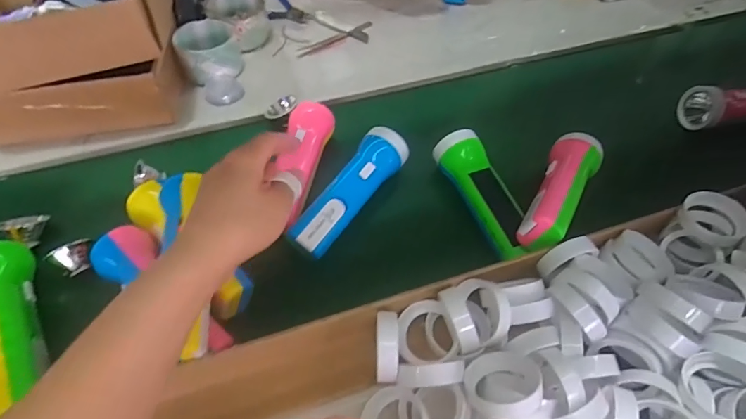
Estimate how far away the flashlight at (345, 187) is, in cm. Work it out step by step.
Endpoints: (397, 133), (303, 248)
True size ≈ 15.8 cm
Size in pixels = √((397 − 303)² + (248 − 133)²) = 149 px
Focal length ≈ 440 px
Distance = focal length × true size ÷ size in pixels = 440 × 15.8 ÷ 149 = 46.7 cm
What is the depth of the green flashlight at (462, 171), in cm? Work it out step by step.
Endpoints: (447, 134), (526, 253)
True size ≈ 15.0 cm
Size in pixels = √((526 − 447)² + (253 − 134)²) = 143 px
Distance = focal length × true size ÷ size in pixels = 440 × 15.0 ÷ 143 = 46.2 cm
